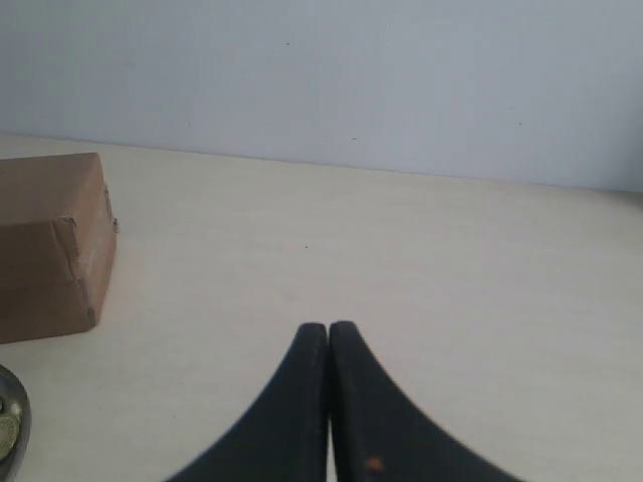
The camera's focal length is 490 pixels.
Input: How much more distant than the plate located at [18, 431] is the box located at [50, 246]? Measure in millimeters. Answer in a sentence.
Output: Depth difference is 60 mm.
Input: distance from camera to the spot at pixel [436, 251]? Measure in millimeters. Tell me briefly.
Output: Somewhere near 512 mm.
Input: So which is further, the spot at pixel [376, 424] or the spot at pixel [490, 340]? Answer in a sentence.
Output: That's the spot at pixel [490, 340].
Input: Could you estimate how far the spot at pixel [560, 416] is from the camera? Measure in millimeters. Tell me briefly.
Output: Maybe 340 mm.
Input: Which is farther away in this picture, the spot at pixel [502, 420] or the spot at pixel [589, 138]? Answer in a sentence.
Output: The spot at pixel [589, 138] is the more distant one.
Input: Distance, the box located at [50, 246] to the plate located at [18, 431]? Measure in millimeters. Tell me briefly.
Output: Straight line: 123 mm.
